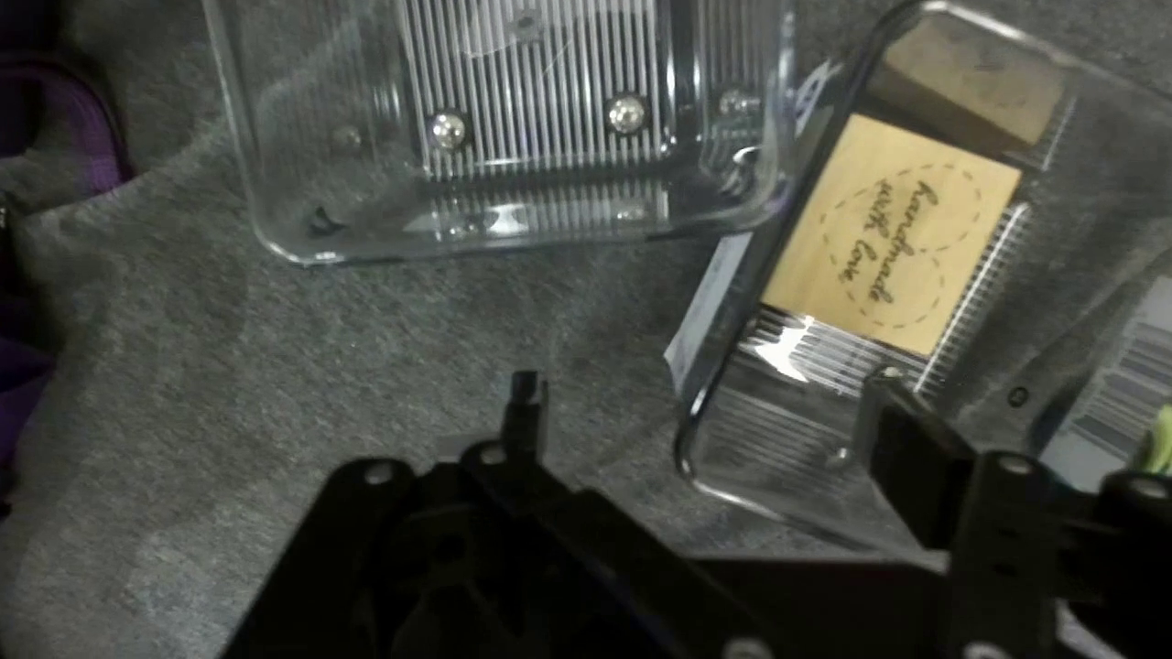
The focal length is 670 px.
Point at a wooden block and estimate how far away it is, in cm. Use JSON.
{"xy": [909, 199], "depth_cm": 17.5}
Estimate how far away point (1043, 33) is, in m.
0.192
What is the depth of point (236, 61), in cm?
12.8
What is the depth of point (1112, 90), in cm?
19.6
